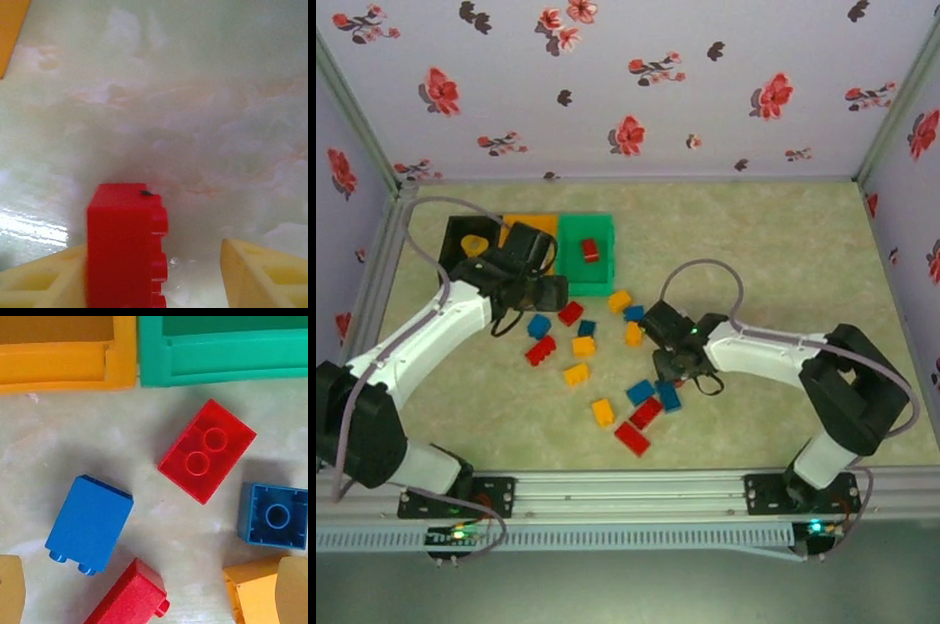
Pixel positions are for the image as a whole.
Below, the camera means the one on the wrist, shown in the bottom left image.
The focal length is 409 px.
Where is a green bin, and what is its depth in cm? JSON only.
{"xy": [259, 351], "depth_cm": 20.4}
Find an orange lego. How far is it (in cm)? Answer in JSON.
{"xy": [259, 598], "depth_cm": 20.3}
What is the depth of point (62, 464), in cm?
23.5
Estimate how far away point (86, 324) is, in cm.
23.9
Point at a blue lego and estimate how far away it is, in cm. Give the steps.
Location: (88, 523)
Edge pixels: (59, 512), (118, 538)
Size in pixels = √((118 - 59)² + (538 - 512)²) = 64 px
Physical size ≈ 3.2 cm
Distance = focal length × physical size / size in pixels = 409 × 3.2 / 64 = 20.5 cm
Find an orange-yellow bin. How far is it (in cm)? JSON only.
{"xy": [15, 366], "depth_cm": 19.8}
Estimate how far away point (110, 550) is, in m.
0.202
